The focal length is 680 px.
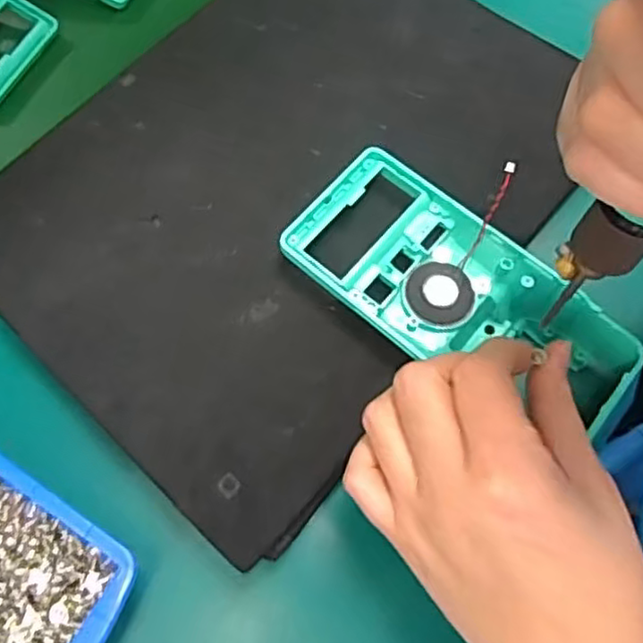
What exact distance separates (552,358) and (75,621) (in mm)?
233

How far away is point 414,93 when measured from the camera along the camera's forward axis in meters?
0.404

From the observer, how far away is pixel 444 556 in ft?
0.868

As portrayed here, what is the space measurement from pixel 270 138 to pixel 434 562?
0.781ft

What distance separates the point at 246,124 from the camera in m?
0.386

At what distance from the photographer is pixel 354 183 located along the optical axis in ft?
1.185

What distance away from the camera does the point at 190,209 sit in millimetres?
366

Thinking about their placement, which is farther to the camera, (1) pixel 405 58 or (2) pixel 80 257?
(1) pixel 405 58

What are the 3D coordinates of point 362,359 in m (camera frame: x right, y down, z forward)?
(0.019, 0.017, 0.346)

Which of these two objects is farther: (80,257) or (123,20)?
(123,20)

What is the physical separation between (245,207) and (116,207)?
71 millimetres

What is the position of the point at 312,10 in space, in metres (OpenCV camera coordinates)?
(-0.006, -0.199, 0.413)

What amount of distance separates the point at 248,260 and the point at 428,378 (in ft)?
0.425

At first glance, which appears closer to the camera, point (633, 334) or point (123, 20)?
point (633, 334)

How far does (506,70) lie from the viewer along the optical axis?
409 millimetres

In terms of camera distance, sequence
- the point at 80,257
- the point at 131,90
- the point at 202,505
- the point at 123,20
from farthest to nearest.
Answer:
the point at 123,20
the point at 131,90
the point at 80,257
the point at 202,505

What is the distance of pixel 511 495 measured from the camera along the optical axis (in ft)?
0.790

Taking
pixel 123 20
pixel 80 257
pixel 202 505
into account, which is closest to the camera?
pixel 202 505

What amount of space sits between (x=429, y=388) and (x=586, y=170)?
4.34 inches

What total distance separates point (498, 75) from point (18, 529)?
0.359 m

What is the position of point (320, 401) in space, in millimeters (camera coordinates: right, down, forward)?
(-2, 37, 341)

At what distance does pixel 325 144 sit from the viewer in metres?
0.388

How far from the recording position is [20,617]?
30.5 centimetres
